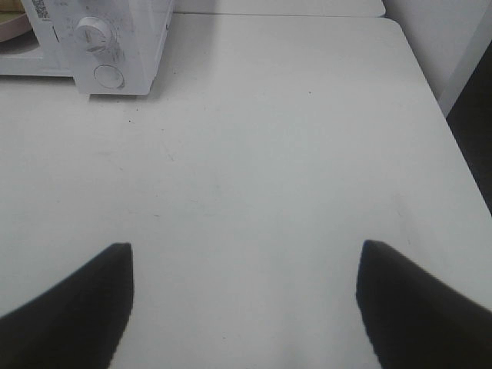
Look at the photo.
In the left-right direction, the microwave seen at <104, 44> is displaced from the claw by 0.153 metres to the left.
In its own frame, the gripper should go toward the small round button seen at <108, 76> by 0.166 metres to the left and 0.007 metres up.
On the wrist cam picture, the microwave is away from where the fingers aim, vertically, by 0.048 metres up.
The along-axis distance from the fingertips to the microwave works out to 0.364 metres.
